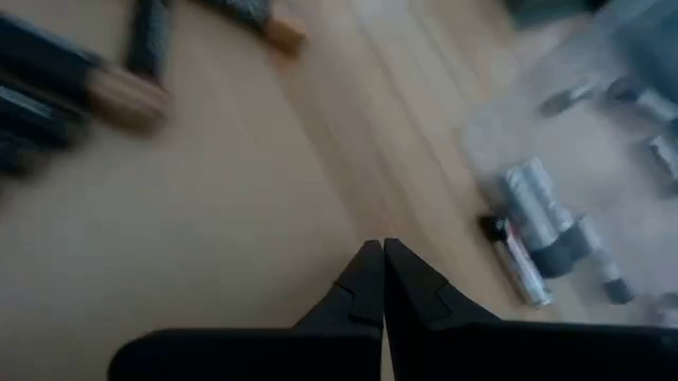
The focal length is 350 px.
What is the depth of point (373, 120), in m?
0.140
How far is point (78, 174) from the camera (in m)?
0.091
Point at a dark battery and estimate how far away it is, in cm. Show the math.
Location: (36, 120)
Opposite edges: (29, 140), (45, 100)
Apparent size = sqrt((45 - 29)^2 + (140 - 100)^2) = 43 px
Actual size: about 1.1 cm
Distance from the camera = focal length * actual size / apparent size = 350 * 1.1 / 43 = 9.0 cm
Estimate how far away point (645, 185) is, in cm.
21.2
